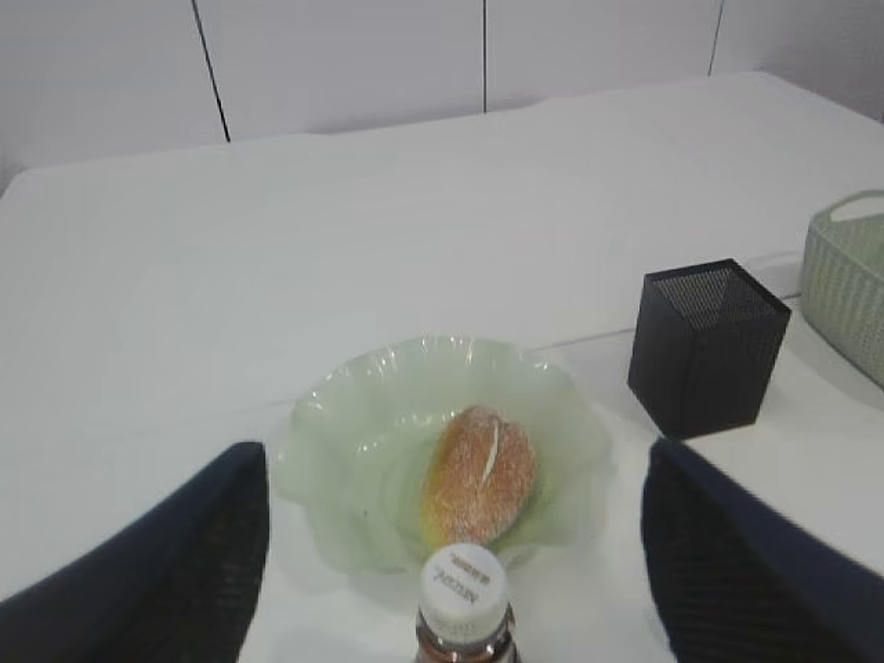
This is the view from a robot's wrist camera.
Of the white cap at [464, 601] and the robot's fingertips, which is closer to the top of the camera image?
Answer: the robot's fingertips
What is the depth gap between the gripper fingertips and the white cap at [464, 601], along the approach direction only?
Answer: about 3.3 inches
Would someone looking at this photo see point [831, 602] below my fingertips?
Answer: yes
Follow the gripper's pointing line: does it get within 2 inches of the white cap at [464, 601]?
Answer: no
